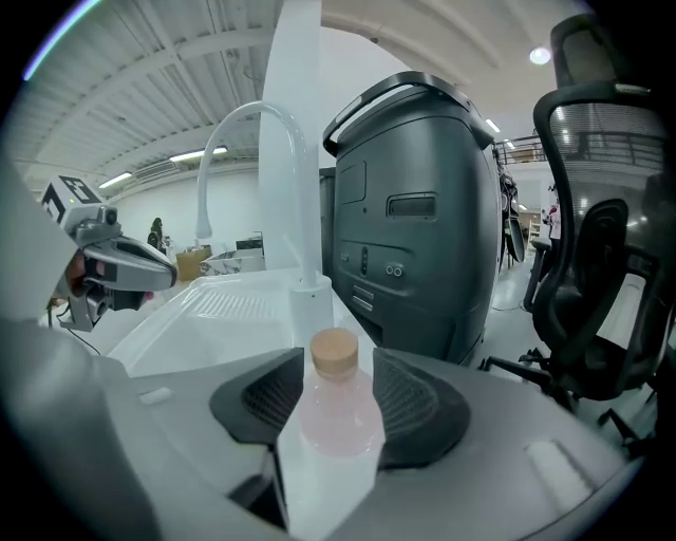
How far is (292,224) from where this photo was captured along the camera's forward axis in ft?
1.978

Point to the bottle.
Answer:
(335, 412)

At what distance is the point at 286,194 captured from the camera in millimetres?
570

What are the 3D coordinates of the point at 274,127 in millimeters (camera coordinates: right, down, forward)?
(-252, -566, 484)

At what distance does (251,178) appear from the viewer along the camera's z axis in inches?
119.15

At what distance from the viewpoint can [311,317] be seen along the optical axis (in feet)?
0.574

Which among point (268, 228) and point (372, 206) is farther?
point (268, 228)

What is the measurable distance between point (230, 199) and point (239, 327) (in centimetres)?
384.6

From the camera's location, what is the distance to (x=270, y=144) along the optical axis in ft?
1.654

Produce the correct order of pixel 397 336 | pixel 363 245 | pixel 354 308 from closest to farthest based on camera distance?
pixel 397 336, pixel 363 245, pixel 354 308

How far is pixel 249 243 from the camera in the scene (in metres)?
1.461

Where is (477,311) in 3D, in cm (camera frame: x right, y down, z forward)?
(34.9, 10.3, 31.5)

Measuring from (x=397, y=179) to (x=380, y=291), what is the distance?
297 mm

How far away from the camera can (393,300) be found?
0.411 metres

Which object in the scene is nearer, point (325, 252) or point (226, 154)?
point (325, 252)

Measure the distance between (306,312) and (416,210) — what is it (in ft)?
0.990

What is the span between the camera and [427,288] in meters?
0.328

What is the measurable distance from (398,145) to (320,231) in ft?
1.389
